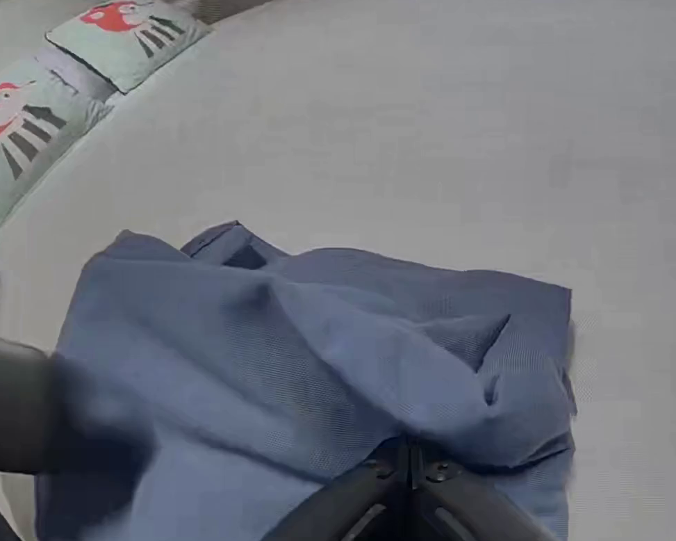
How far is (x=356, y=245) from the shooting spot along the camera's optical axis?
0.663ft

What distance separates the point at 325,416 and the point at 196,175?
0.280 meters

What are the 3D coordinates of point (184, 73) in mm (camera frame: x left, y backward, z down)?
(349, -760, -416)

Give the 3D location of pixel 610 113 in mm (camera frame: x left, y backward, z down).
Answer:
(-171, -199, -104)

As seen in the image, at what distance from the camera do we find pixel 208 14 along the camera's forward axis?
188.5cm

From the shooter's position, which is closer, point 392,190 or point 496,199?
point 496,199

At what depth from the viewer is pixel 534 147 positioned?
7.97 inches

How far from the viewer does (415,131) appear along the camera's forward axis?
10.02 inches

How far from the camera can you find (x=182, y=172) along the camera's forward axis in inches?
13.99

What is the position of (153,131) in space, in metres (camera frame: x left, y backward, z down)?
(0.271, -0.515, -0.195)

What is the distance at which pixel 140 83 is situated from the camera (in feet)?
3.195

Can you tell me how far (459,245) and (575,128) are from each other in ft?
0.389

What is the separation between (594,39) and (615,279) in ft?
0.951

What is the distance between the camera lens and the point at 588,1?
1.159ft

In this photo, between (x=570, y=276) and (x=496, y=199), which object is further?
(x=496, y=199)

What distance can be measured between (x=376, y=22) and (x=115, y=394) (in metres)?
0.541

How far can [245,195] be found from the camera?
27.8 centimetres

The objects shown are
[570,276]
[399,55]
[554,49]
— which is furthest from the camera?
[399,55]

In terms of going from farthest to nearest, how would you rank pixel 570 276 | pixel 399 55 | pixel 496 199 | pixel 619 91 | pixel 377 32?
pixel 377 32 > pixel 399 55 > pixel 619 91 > pixel 496 199 > pixel 570 276

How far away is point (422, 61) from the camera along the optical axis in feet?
1.095

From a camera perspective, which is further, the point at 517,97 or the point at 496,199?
the point at 517,97

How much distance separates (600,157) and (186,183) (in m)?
0.320

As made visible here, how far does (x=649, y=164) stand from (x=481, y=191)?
0.099m
